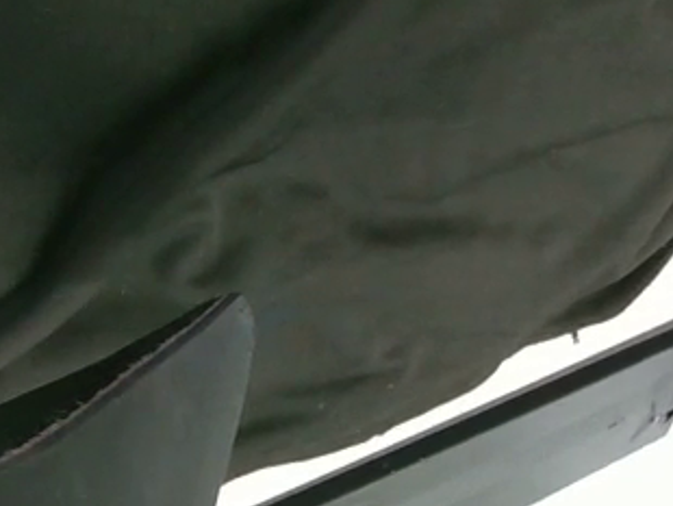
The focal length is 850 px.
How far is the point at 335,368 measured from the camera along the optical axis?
22.6 cm

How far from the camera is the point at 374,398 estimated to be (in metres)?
0.24

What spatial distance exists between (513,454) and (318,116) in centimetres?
33.6

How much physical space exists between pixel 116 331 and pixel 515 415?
27.9 centimetres

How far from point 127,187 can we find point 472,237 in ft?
0.30

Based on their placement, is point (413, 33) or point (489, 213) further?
point (489, 213)

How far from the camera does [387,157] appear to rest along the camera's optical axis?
7.20 inches

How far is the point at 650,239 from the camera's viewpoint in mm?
269

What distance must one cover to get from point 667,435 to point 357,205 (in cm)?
45.6

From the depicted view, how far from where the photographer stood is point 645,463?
1.939ft

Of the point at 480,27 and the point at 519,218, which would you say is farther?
the point at 519,218

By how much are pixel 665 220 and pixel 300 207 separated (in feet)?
0.47

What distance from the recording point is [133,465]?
108 millimetres

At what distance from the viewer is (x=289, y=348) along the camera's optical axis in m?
0.21

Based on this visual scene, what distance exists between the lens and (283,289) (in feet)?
0.63

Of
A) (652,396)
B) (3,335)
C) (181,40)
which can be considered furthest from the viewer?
(652,396)

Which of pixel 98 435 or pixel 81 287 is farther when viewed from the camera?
pixel 81 287

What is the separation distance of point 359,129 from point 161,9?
0.156ft

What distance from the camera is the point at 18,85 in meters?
0.14

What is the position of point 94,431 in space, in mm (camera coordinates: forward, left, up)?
(98, 26, -19)

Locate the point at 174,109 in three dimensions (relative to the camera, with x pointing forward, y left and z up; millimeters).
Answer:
(155, 28, 25)

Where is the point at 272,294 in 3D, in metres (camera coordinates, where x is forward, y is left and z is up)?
(0.191, 0.013, -0.009)

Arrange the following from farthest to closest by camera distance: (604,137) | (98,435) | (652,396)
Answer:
(652,396) > (604,137) > (98,435)
